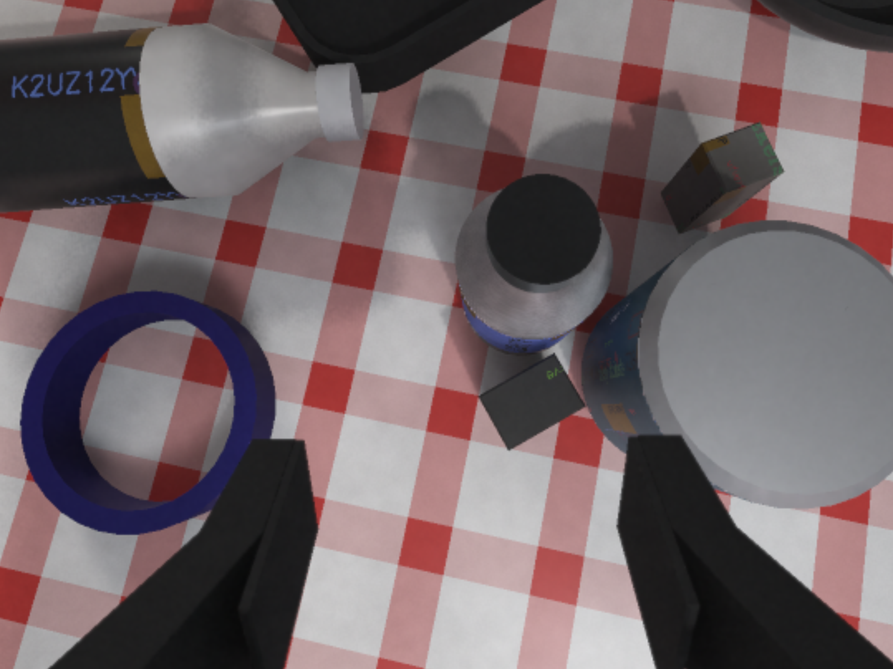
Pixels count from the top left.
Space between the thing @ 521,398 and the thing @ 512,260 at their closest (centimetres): 0.4
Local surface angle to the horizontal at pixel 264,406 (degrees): 89
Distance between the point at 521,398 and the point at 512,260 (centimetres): 6.4
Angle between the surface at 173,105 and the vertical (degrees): 70
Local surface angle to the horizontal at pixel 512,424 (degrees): 0
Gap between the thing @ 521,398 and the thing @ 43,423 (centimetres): 8.6
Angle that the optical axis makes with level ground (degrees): 83
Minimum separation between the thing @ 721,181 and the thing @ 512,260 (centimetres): 4.9
